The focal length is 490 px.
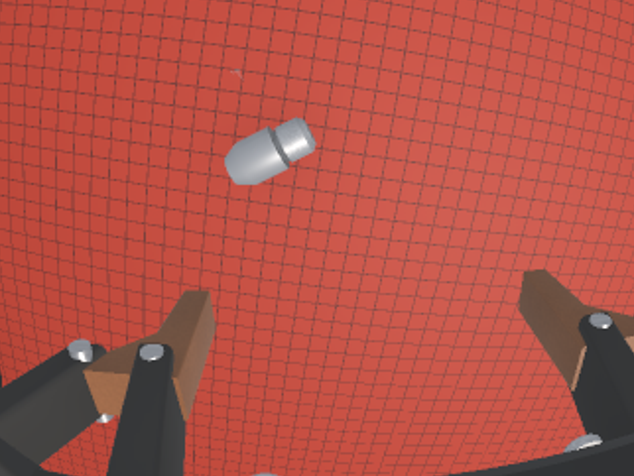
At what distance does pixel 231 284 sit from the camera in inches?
9.03

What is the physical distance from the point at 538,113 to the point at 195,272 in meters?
0.173

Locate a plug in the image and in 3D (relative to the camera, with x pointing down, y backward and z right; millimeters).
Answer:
(268, 152), at (-33, -186, -19)

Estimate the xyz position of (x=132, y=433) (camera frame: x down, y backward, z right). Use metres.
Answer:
(0.030, -0.067, -0.027)

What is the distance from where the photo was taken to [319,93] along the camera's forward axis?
7.73 inches

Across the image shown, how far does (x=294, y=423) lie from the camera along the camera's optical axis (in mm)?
265

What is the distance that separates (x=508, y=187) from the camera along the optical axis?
0.704 feet

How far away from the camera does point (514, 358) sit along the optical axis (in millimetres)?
253

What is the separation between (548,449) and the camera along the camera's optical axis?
0.287m

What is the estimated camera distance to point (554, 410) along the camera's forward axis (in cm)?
27.2

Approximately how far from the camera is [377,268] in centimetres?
22.8

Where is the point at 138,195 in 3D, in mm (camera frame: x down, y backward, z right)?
(-17, -212, -80)
